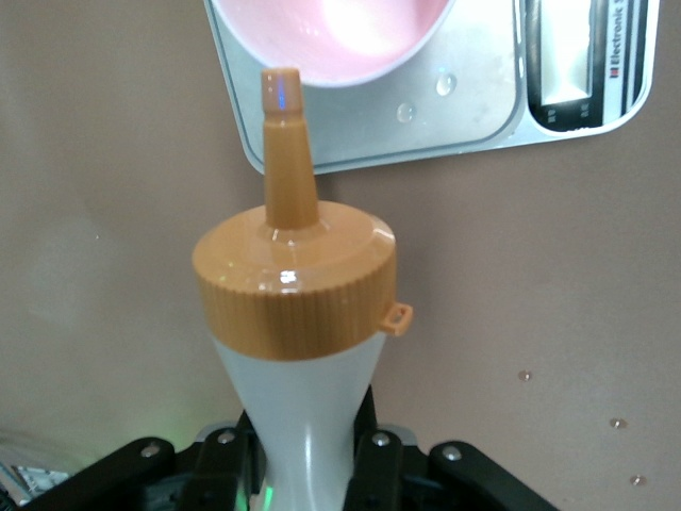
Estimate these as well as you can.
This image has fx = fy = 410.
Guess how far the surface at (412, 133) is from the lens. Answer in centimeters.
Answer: 20.3 cm
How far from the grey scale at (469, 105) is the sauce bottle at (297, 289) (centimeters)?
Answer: 14.7 cm
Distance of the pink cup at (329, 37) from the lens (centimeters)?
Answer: 19.9 cm
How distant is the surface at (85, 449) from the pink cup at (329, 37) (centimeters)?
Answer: 51.8 cm
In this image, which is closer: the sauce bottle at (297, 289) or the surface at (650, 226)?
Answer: The sauce bottle at (297, 289)
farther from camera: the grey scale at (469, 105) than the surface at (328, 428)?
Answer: Yes
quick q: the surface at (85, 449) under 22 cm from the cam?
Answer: No
